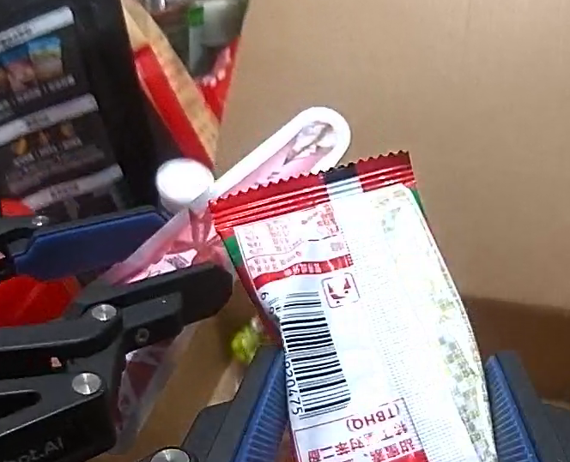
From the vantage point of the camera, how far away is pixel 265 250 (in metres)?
0.13

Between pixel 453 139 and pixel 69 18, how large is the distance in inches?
8.99

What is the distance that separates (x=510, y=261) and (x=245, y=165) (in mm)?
138

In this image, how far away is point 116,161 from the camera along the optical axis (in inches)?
12.61

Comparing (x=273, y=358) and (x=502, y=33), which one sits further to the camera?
(x=502, y=33)

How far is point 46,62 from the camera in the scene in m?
0.28

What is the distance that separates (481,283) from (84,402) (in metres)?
0.20

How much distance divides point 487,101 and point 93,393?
228 millimetres

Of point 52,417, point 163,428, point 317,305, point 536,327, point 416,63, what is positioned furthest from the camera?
point 163,428

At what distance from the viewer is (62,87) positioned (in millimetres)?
290

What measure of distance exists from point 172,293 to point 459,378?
8.8cm

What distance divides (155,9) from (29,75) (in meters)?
0.30

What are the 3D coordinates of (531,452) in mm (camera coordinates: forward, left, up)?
(75, -39, -37)

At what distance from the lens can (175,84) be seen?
310 mm

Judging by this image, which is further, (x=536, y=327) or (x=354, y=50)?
(x=354, y=50)

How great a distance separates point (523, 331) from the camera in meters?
0.25

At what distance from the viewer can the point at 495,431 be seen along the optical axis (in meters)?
0.10

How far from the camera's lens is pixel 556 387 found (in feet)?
0.89

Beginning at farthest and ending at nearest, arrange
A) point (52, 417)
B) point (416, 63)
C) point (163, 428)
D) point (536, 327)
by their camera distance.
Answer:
1. point (163, 428)
2. point (416, 63)
3. point (536, 327)
4. point (52, 417)

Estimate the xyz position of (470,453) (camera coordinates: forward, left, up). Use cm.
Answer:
(9.8, -3.7, -4.7)

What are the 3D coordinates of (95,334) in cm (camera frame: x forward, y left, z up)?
(12.8, 4.9, -2.6)

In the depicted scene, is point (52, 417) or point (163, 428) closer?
point (52, 417)

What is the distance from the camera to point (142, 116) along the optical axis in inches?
12.16
